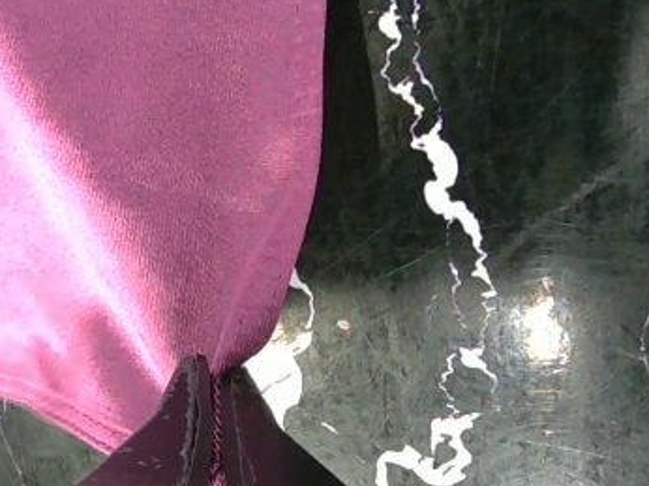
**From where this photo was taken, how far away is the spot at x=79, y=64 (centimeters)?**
15.6 centimeters.

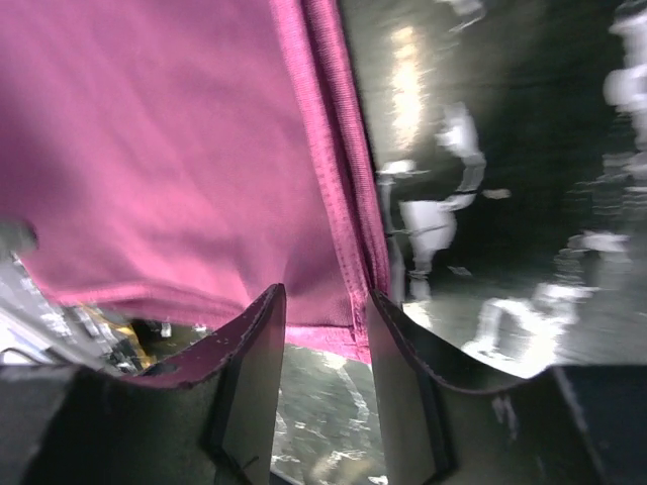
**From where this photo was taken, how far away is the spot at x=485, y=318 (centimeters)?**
13.0 centimeters.

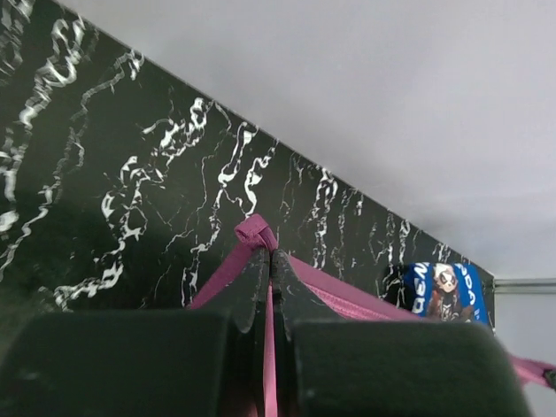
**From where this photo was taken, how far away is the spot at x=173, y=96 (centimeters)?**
44.1 centimeters.

